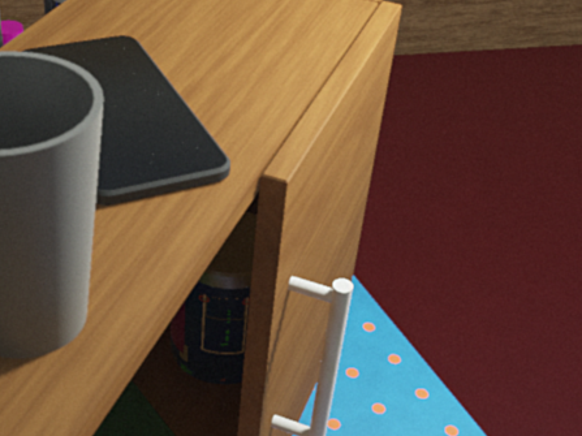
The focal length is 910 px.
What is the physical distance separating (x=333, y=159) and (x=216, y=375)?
239 mm

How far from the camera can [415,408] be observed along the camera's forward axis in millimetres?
730

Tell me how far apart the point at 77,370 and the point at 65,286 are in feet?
0.112

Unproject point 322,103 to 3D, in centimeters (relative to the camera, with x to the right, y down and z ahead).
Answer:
(1.7, -6.3, 50.4)

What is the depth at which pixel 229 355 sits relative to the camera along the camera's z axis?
2.256 ft

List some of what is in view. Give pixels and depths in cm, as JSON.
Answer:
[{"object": "phone", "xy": [142, 124], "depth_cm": 45.6}, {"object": "cup", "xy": [9, 198], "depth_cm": 28.1}]

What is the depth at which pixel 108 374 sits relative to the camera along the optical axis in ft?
1.092

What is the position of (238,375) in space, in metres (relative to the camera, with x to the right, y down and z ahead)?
(-0.040, 0.123, 0.704)

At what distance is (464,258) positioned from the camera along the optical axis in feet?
7.912

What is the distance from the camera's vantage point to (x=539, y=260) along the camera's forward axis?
2433mm

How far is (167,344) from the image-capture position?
0.743 metres

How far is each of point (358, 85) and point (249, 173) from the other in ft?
0.440

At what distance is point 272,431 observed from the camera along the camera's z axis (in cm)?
60.1

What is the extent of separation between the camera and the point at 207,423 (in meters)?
0.682
